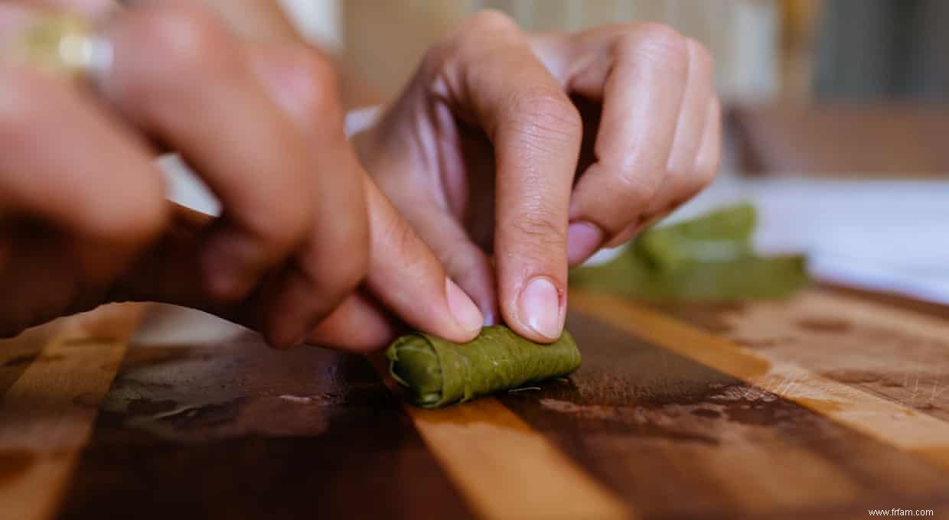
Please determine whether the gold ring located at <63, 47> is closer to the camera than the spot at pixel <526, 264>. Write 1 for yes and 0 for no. 1
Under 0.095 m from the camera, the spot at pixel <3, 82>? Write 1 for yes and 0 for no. 0
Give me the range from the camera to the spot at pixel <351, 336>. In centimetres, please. It's about 29.6 cm away.
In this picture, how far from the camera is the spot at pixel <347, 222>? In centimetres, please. The depth is 24.9 cm.
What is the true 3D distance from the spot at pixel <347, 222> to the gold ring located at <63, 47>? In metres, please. I'd say 0.065 m.
